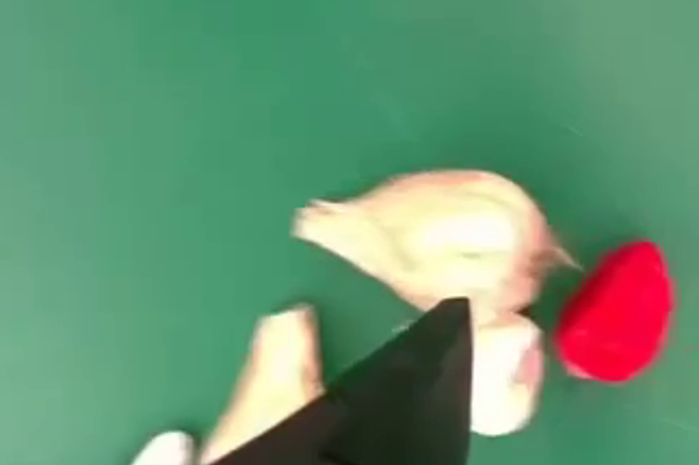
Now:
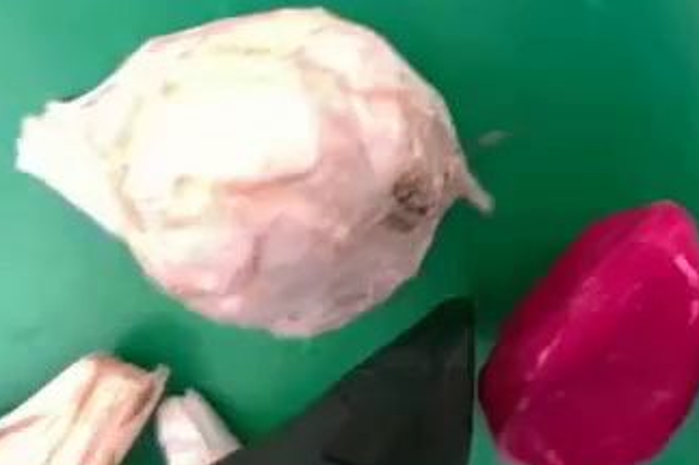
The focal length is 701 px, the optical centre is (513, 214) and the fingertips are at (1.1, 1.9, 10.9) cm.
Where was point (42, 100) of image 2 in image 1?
[310, 198]
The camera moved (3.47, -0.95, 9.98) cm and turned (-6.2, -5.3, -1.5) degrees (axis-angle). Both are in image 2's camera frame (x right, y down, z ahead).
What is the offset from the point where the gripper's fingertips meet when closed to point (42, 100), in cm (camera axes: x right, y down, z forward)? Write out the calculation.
Match in image 1: (310, 198)
Lens distortion: small
Without the rotation = (310, 198) rotated by (6.2, 5.3, 1.5) degrees = (379, 118)
Parallax in x = 379 - 42 = 337 px
Pixels from centre = 379 - 513 = -134 px
Depth = (focal length × move right - pixels from centre × move ahead) / parallax = (701 × 3.47 - (-134) × 9.98) / 337 = (2432.47 - (-1337.32)) / 337 = 3769.79 / 337 = 11.2 cm
Right of the camera = (x - centre x) × depth / focal length = (42 - 513) × 11.2 / 701 = -7.5 cm
Down from the camera = (y - centre y) × depth / focal length = (100 - 214) × 11.2 / 701 = -1.8 cm
From the fingertips = (right, down, depth) - fingertips = (-7.5, -1.8, 11.2) - (1.1, 1.9, 10.9) = (-8.6, -3.7, 0.3) cm
Between the fingers? no
